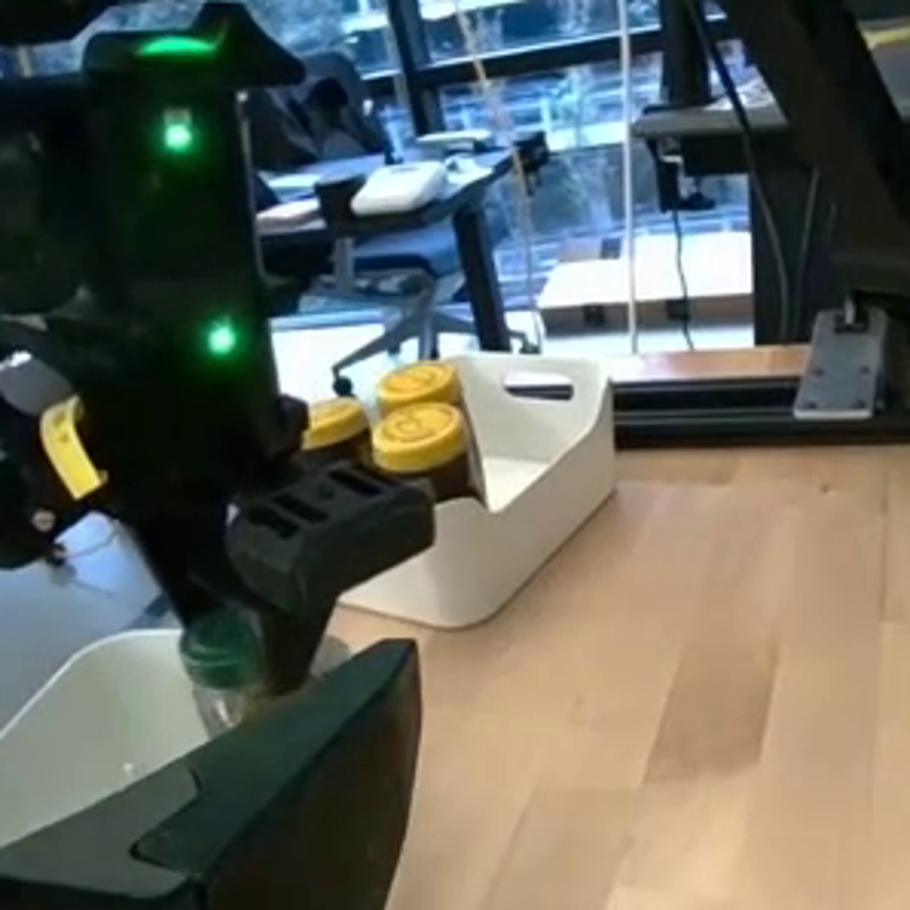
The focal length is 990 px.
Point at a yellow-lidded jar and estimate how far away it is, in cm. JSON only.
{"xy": [419, 432], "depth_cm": 50.4}
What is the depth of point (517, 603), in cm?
55.2
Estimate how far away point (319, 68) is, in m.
3.045
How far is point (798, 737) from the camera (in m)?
0.428
